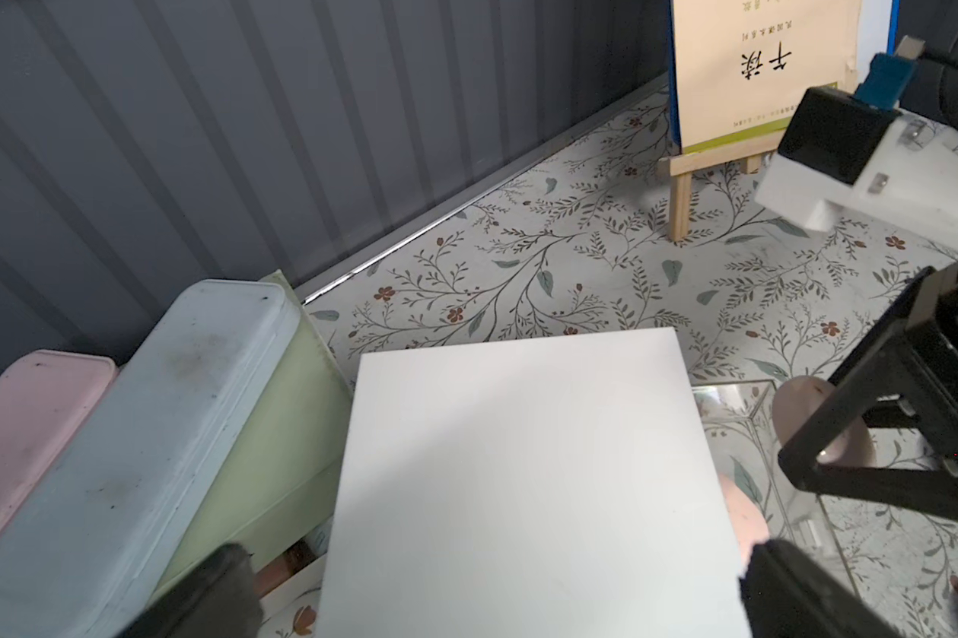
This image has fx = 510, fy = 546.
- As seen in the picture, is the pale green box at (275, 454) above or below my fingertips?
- above
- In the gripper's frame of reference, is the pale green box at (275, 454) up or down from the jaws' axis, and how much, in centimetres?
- down: 13 centimetres
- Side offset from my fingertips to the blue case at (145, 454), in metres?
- left: 0.19 metres
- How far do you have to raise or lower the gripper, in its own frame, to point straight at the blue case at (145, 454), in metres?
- down: 0.11 metres
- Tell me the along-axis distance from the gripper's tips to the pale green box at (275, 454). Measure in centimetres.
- 16 centimetres
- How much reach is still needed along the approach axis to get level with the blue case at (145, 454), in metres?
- 0.14 metres
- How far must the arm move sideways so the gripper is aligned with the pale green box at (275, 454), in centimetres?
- left: 13 centimetres
